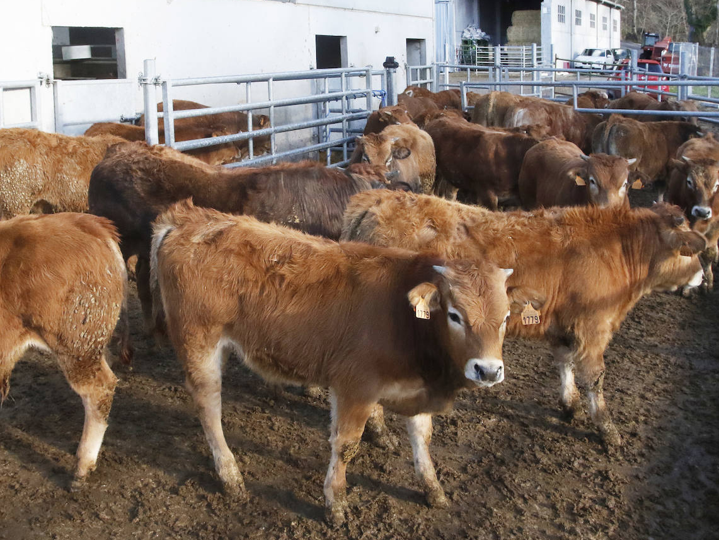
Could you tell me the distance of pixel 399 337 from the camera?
3.96m

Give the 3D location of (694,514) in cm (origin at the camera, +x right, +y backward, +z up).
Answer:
(175, -403, -128)

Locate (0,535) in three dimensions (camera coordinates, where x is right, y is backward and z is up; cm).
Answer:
(-180, -397, -133)

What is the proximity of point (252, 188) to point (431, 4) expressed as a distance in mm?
15054

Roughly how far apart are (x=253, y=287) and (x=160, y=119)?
761cm

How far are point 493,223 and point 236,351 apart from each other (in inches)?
78.2

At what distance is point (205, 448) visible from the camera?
482cm

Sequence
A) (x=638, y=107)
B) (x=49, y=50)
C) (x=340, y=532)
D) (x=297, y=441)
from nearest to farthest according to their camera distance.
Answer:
(x=340, y=532), (x=297, y=441), (x=49, y=50), (x=638, y=107)

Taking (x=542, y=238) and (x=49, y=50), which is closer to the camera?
(x=542, y=238)

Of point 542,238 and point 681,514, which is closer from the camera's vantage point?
point 681,514

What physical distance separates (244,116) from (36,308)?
956cm

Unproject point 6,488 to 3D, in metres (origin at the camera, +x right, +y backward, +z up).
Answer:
(-1.95, -4.38, -1.21)

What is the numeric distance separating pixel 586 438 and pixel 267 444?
79.4 inches

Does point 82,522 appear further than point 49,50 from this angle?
No

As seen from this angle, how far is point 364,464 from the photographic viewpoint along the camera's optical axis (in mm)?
4629

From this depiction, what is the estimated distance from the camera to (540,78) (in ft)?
98.7

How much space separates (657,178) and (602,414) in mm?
7069

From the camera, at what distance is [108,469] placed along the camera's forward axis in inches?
181

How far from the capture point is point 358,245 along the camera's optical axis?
4.41 metres

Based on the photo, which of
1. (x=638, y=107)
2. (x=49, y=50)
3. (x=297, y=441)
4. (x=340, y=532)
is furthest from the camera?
(x=638, y=107)

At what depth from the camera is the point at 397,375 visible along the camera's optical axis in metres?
3.94

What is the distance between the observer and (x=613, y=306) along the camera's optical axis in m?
5.00

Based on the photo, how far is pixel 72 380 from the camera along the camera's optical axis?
4479 mm
